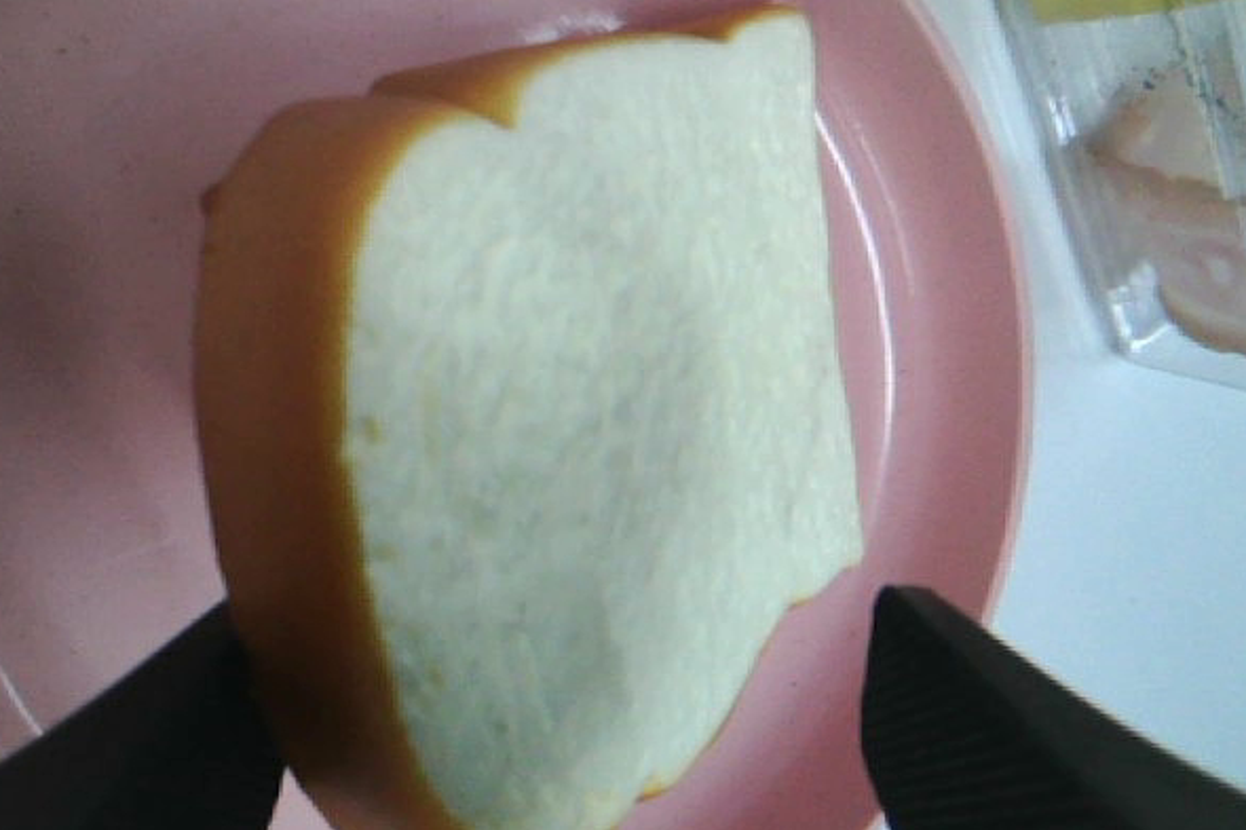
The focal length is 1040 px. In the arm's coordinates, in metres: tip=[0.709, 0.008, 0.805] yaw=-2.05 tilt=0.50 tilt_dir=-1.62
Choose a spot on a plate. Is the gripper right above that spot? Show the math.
Plate: at (96, 72)
Going straight down, the gripper lands at: (389, 515)
Gap right in the picture ≈ -0.043 m
Gap up in the picture ≈ 0.070 m
Picture right, in the arm's axes = (cos(yaw), sin(yaw)) = (cos(-2.05), sin(-2.05)) = (-0.461, -0.887)
Picture up, in the arm's axes = (-sin(yaw), cos(yaw)) = (0.887, -0.461)
Move = gap right × picture right + gap up × picture up = -0.043 × (-0.461, -0.887) + 0.070 × (0.887, -0.461) = (0.082, 0.006) m
New position = tip + move = (0.709, 0.008) + (0.082, 0.006) = (0.791, 0.014) m
Length of the move = √(0.082² + 0.006²) = 0.082 m
Lined up (within 0.02 m)? 0.082 ≥ 0.02, so no
